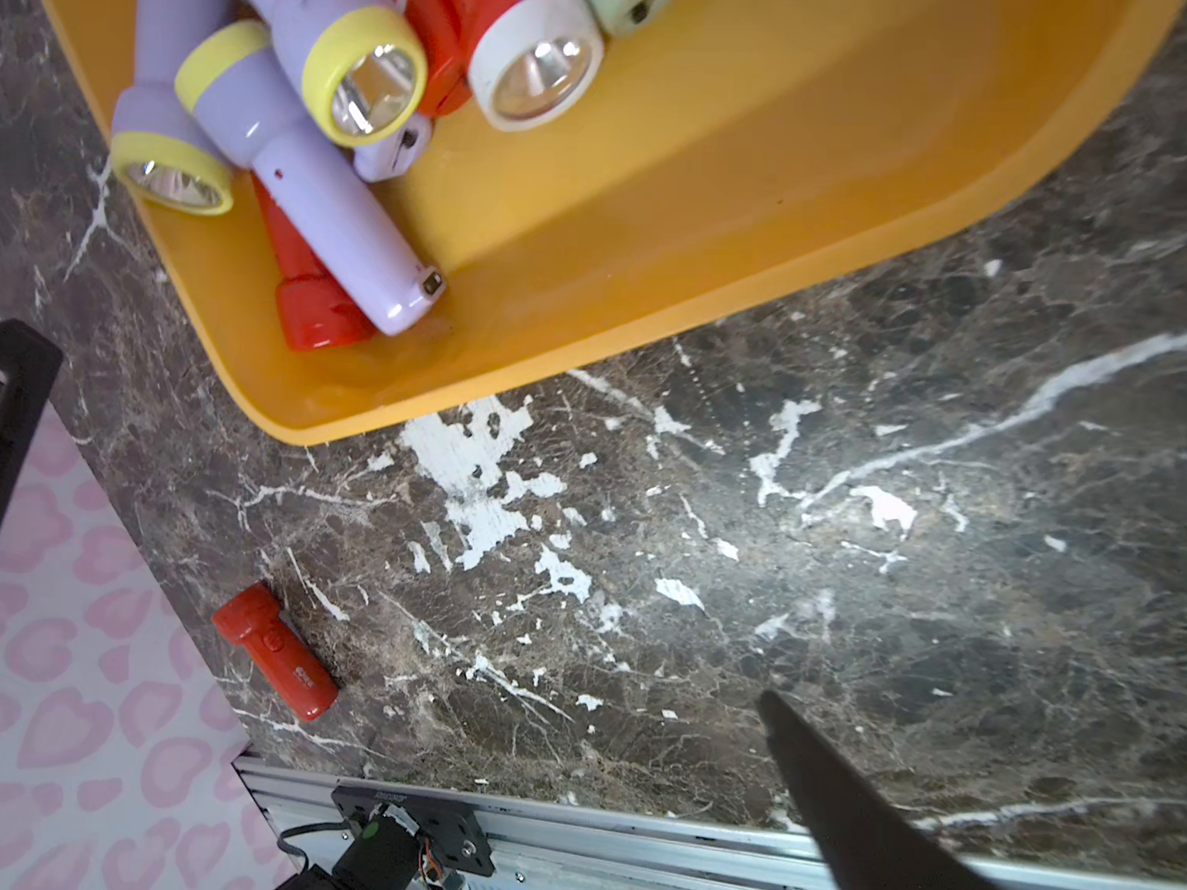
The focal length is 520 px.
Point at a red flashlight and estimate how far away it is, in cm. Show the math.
Location: (248, 620)
Endpoints: (234, 598), (323, 712)
Span in pixels = √((323 − 234)² + (712 − 598)²) = 145 px
Physical span ≈ 11.9 cm
Depth = focal length × physical span / span in pixels = 520 × 11.9 / 145 = 42.7 cm
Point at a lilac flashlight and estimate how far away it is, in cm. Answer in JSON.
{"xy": [232, 85], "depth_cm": 19.1}
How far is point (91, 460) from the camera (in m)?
0.546
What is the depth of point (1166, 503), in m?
0.174
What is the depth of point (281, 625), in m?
0.447
